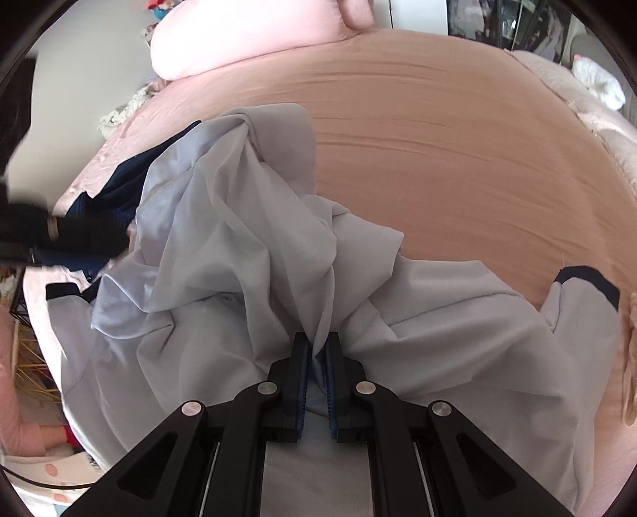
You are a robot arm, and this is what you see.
Camera-to-spot at pixel column 226, row 333 range?
=> 129 millimetres.
i need the depth for the pink bedsheet at column 457, row 151
=> 186 millimetres.
How much farther than the spot at pixel column 518, row 321 is the spot at pixel column 286, row 67 from the camera?
=> 292 millimetres.
Find the distance between the spot at pixel column 366, row 315 and the camera.
=> 125 millimetres.
Okay, the spot at pixel column 382, row 406 versus the crumpled pale-blue cotton shirt at column 247, row 246: which one's closer to the camera?
=> The spot at pixel column 382, row 406.
Along the viewing direction, how far away is the spot at pixel column 145, row 99?
=> 1108 millimetres.
So is the spot at pixel column 149, row 373 further from the camera than 80 millimetres, would you say?
=> Yep.
